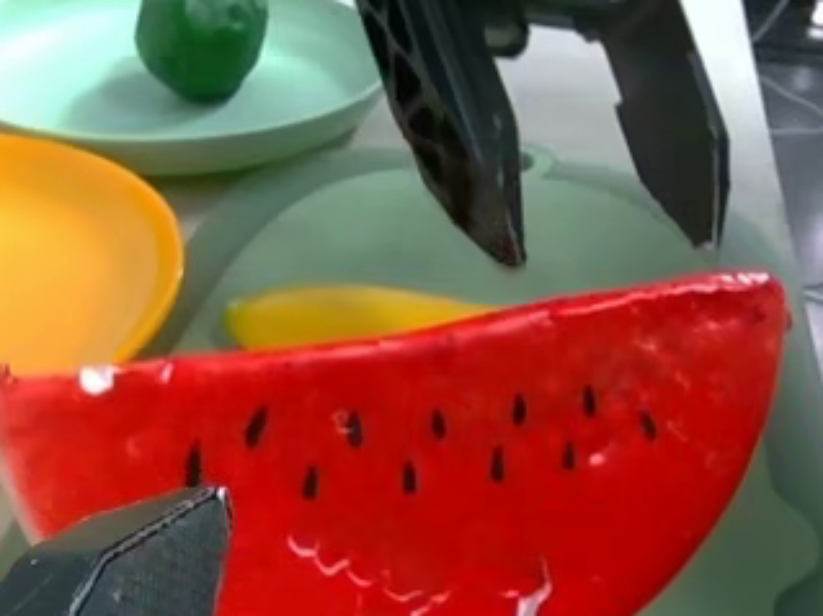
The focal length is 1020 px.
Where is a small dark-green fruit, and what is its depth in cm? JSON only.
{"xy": [202, 29], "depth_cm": 40.7}
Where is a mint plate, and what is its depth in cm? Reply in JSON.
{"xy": [47, 65], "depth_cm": 44.8}
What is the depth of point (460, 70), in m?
0.239
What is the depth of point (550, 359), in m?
0.195
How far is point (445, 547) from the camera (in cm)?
19.6
